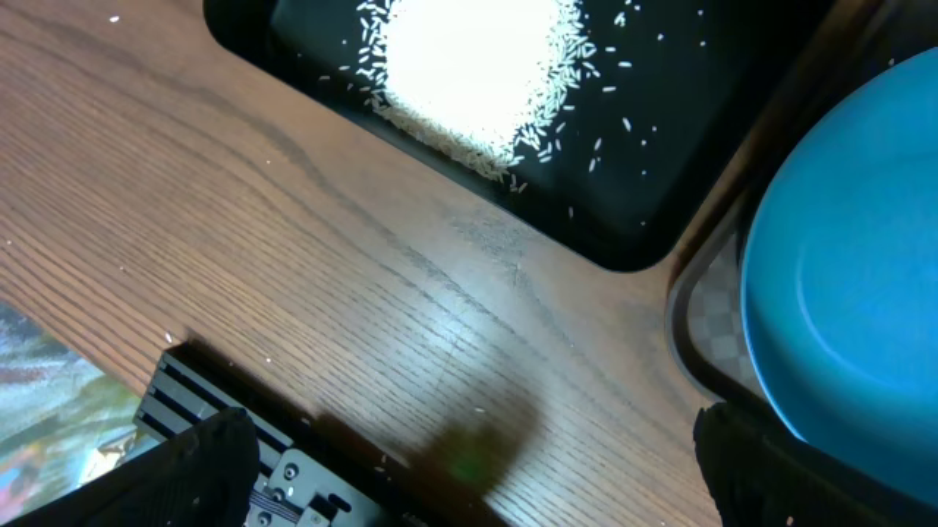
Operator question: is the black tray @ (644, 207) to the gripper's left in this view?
nope
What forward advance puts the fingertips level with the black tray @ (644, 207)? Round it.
0.17 metres
